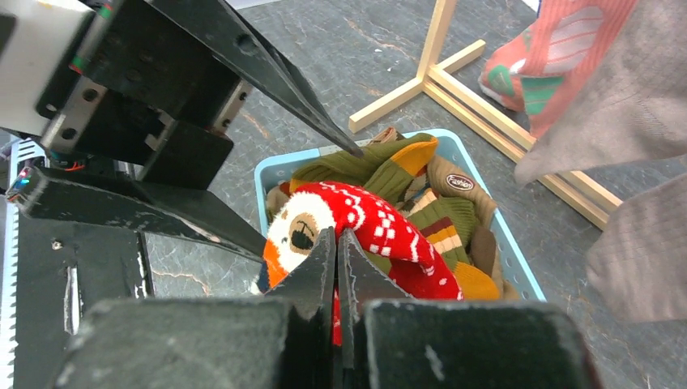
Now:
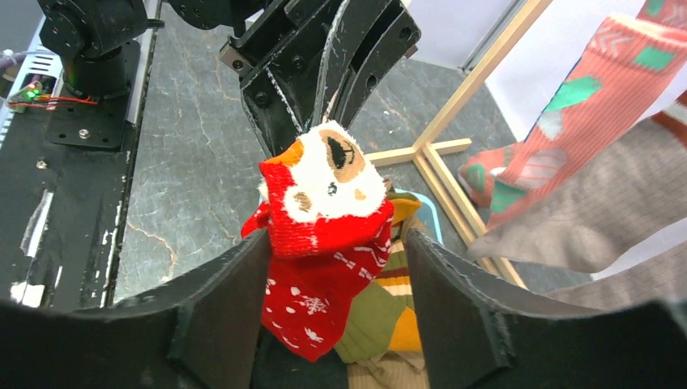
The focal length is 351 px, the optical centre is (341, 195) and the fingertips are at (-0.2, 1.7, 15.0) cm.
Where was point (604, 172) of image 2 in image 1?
[663, 11]
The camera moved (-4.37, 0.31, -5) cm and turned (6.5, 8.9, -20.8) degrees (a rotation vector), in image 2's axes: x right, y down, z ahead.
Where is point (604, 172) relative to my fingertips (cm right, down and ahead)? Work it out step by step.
In image 1: (663, 11)
Lens distortion: small
Corrected for the turn = (663, 11) rotated by (-6.5, -8.9, 20.8) degrees = (597, 173)
Shift in x = 597 - 604 = -7 px, too small to triangulate
Depth by eye ≈ 28.7 cm
Right of the camera ≈ 21.7 cm
Down from the camera ≈ -1.9 cm
From the fingertips = (right, down, depth) - fingertips = (21.7, -1.9, 28.7) - (-0.2, 1.7, 15.0) = (21.9, -3.6, 13.7) cm
If I closed now, would that point be between the fingertips? no
